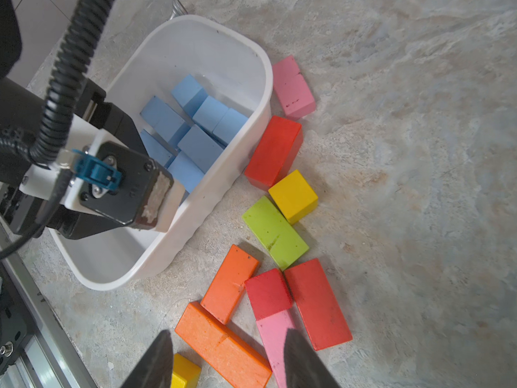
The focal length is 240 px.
Seen from the camera, is the motion right or left when the hand shifts sideways from where the blue block at 189,94 is to where the green block at 282,241 is? Answer: right
Which side of the yellow block at 294,196, right or left from the camera's view, is nearer to the blue block at 189,94 for a hand to reach in? Answer: left
In a top-to-bottom list of what's in the photo, would the blue block at 189,94 be placed ahead of the yellow block at 294,196? Answer: yes
